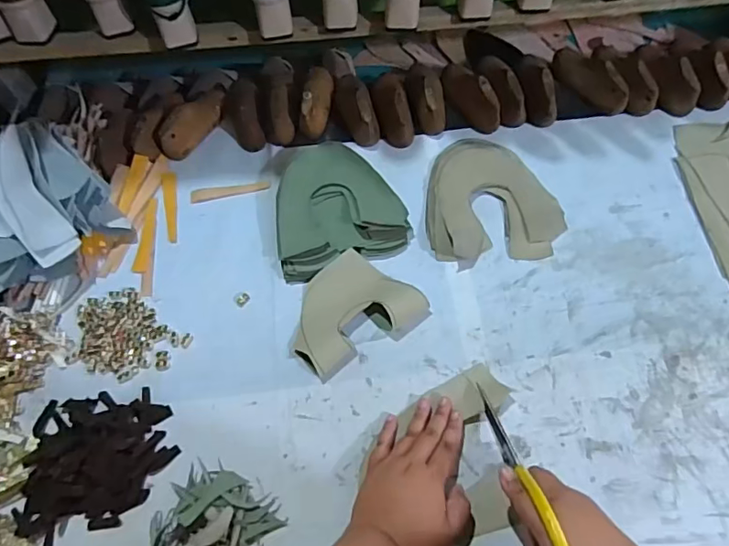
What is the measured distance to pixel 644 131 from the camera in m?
0.75

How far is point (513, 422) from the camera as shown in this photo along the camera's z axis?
57.7cm

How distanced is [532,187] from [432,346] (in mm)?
269

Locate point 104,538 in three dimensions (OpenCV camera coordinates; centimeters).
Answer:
(-26.9, 27.4, 54.1)

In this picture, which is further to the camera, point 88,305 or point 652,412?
point 88,305

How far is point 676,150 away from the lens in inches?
28.75

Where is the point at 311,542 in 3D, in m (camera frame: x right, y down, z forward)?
(-0.054, 0.272, 0.534)

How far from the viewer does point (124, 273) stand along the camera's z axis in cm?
68.1

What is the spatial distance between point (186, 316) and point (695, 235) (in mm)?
658

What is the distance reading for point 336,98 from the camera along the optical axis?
2.577 feet

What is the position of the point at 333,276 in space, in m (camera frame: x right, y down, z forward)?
(-0.039, 0.004, 0.653)

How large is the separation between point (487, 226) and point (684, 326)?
0.842 ft

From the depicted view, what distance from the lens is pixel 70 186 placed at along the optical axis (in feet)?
2.10

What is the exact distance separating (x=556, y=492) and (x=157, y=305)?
49.8 cm

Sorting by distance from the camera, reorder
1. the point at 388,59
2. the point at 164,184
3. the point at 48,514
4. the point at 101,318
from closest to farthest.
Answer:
the point at 48,514
the point at 101,318
the point at 164,184
the point at 388,59

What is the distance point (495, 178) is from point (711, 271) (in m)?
0.28

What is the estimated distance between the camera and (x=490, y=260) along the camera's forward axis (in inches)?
26.42

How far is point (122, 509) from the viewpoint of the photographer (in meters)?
0.55

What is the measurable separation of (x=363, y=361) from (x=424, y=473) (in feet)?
0.48

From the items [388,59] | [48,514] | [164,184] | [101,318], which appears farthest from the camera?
[388,59]

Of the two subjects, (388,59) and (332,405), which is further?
(388,59)

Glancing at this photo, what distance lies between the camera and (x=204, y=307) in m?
0.65

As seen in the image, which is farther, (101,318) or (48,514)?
(101,318)
